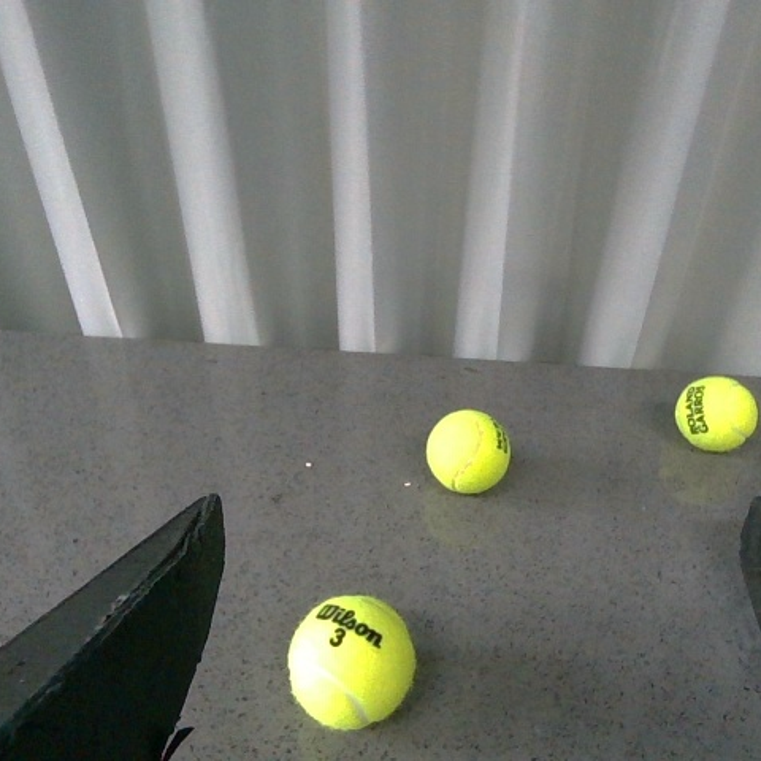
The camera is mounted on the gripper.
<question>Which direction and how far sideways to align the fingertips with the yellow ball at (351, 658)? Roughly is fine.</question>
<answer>left: 4 centimeters</answer>
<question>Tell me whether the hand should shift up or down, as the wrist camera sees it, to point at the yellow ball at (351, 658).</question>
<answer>down</answer>
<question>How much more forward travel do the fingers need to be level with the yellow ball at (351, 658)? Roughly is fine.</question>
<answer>around 13 centimeters</answer>
